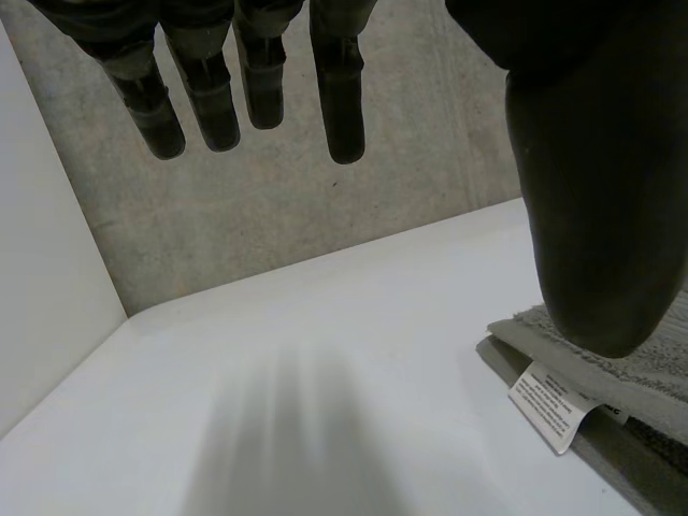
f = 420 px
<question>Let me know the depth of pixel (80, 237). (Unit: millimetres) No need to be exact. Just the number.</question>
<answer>562</answer>
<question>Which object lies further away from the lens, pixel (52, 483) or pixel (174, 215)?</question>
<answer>pixel (174, 215)</answer>
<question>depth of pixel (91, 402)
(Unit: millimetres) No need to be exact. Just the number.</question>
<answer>360</answer>
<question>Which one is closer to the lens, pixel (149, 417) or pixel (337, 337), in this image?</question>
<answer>pixel (149, 417)</answer>
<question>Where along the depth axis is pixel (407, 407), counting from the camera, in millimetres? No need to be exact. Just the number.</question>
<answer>234</answer>
